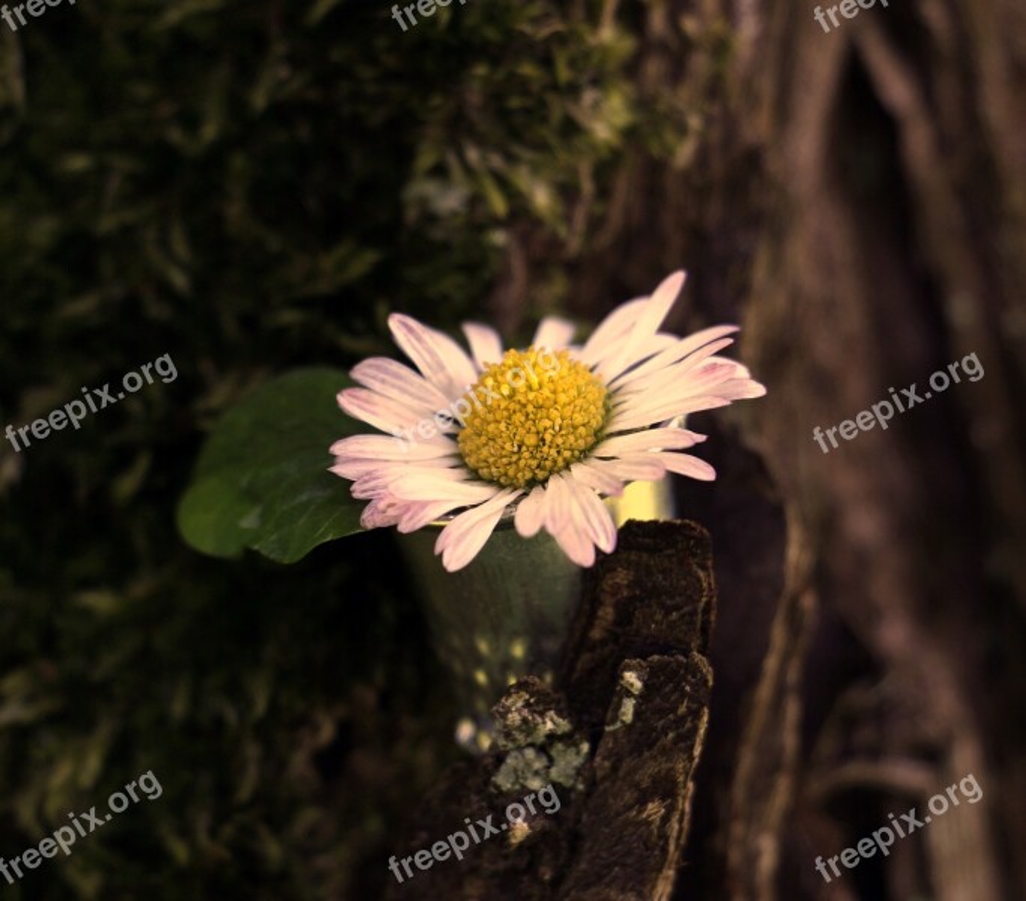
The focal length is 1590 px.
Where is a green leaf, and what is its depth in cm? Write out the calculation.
Location: (274, 473)
Opposite edges: (221, 556), (337, 370)
Size in pixels = √((337 - 221)² + (556 - 370)²) = 219 px
Actual size ≈ 1.3 cm
Depth = focal length · actual size / size in pixels = 1590 · 1.3 / 219 = 9.4 cm
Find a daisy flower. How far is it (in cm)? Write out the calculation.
Location: (532, 425)
Opposite edges: (331, 470), (748, 374)
Size in pixels = √((748 - 331)² + (470 - 374)²) = 428 px
Actual size ≈ 2.4 cm
Depth = focal length · actual size / size in pixels = 1590 · 2.4 / 428 = 8.9 cm
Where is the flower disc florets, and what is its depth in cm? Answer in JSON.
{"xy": [532, 416], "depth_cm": 8.6}
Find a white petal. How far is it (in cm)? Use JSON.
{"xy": [678, 352], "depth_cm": 9.0}
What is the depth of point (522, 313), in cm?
11.7
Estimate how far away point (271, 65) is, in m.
0.107
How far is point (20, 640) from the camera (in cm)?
11.0
